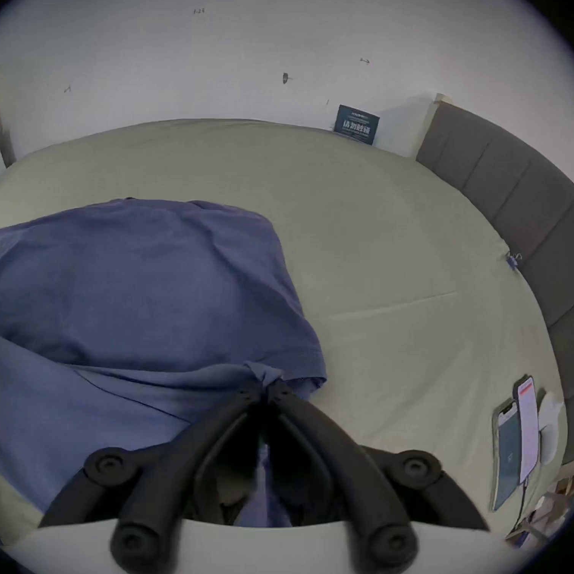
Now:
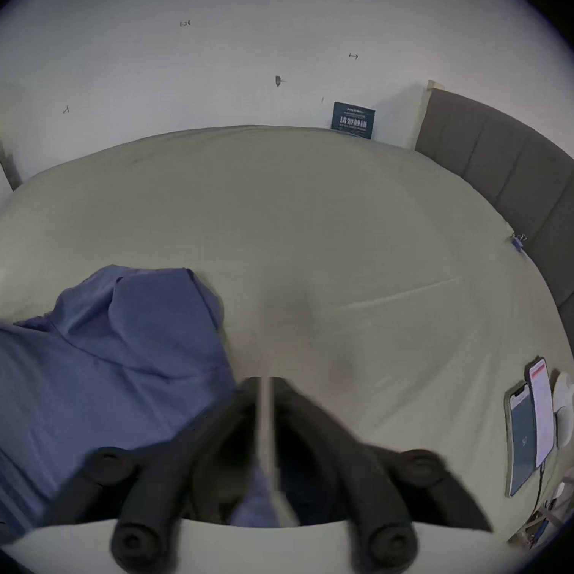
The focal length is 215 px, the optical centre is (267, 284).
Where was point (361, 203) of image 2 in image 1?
[361, 209]
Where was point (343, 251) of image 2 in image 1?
[342, 257]
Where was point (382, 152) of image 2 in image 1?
[383, 160]
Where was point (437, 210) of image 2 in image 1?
[436, 223]
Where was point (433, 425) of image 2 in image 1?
[422, 439]
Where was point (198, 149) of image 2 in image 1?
[198, 139]
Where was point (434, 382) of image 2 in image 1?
[426, 397]
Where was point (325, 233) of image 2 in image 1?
[324, 237]
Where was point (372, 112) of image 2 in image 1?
[376, 119]
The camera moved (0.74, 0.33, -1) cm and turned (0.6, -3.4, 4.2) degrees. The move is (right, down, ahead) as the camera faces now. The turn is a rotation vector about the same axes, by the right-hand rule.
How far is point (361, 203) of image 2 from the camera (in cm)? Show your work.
Same point in image 1: (361, 209)
Lens distortion: too large to triangulate
Estimated depth ≈ 29.6 cm
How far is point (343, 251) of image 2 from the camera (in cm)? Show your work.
Same point in image 1: (342, 257)
Lens distortion: small
Corrected for the turn = (342, 257) rotated by (-0.6, 3.4, -4.2) degrees = (354, 253)
Parallax in x = 354 − 343 = 11 px
Pixels from centre = 354 − 267 = 87 px
Depth = (focal length × move right − pixels from centre × move ahead) ÷ parallax = (215 × 0.74 − 87 × (-1)) ÷ 11 = (159.1 − (-87)) ÷ 11 = 246.1 ÷ 11 = 22.4 cm
